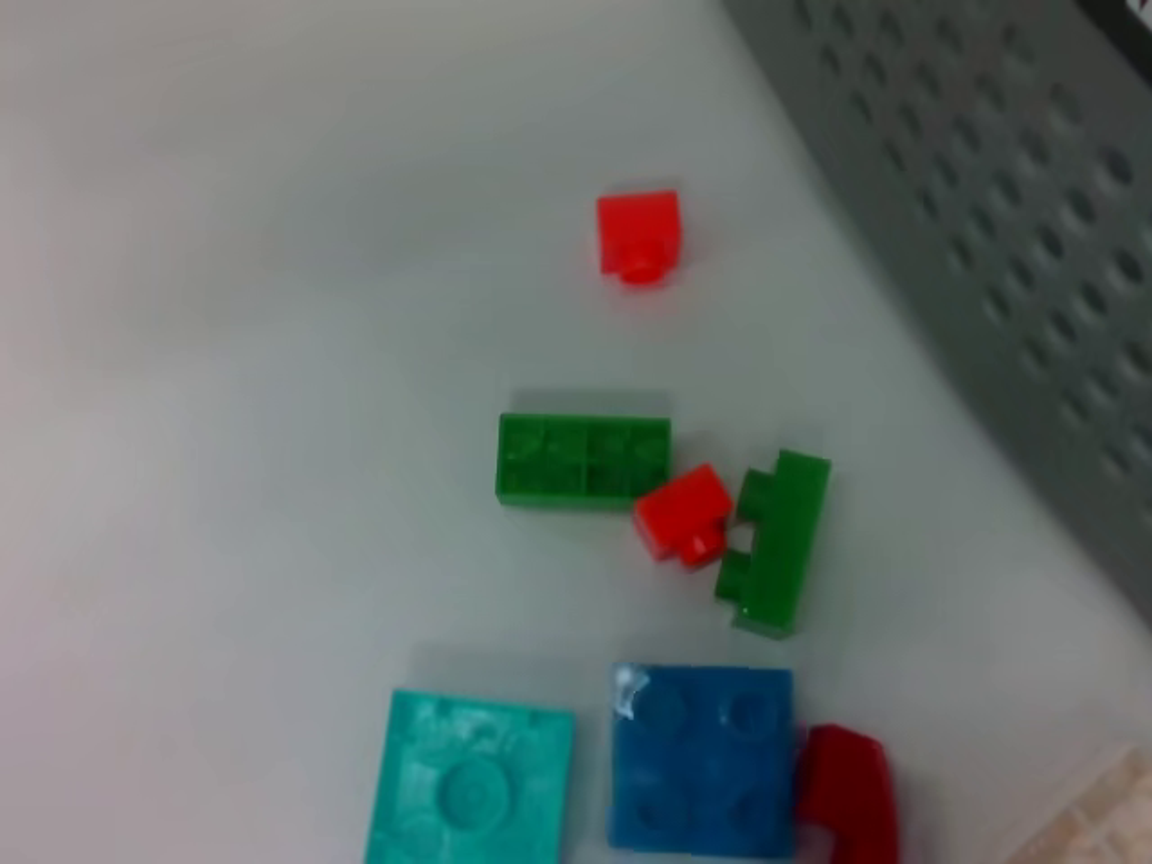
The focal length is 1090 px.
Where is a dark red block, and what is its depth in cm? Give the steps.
Location: (845, 796)
Edge pixels: (798, 793), (893, 793)
Size in pixels = 893 - 798 = 95 px
Actual size ≈ 1.6 cm
Distance from the camera = focal length · actual size / size in pixels = 1090 · 1.6 / 95 = 18.4 cm
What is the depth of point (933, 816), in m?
0.19
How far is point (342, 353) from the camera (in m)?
0.22
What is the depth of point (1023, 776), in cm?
19.3
